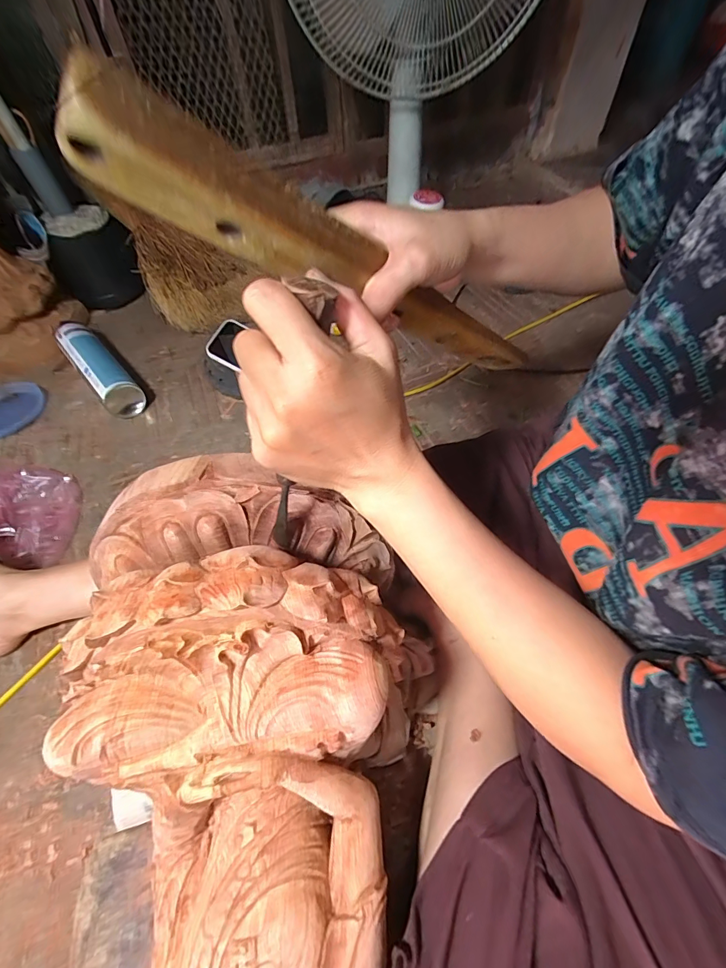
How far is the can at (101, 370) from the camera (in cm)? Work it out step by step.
Edges: (66, 323), (138, 416)
True span ~ 21.7 cm
Apparent span = sqrt((138 - 66)**2 + (416 - 323)**2) = 118 px
Focal length ~ 400 px
Depth = focal length * true span / apparent span = 400 * 21.7 / 118 = 73.6 cm
